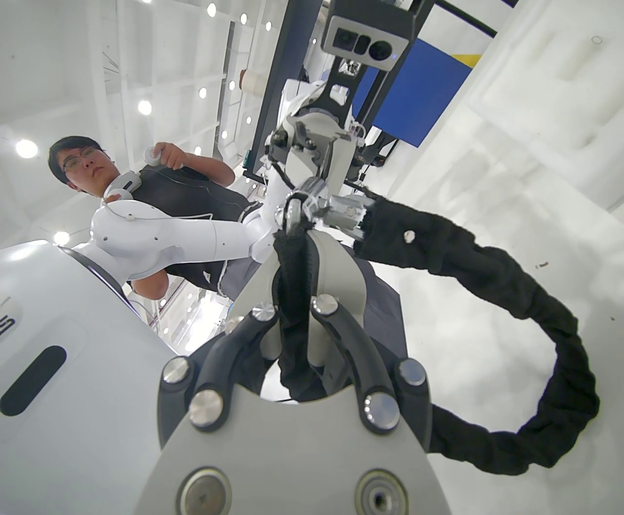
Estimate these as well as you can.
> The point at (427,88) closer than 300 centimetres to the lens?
yep
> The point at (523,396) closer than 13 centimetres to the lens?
nope
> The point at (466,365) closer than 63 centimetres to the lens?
yep
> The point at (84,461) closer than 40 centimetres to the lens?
yep
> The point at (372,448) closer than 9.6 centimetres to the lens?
yep
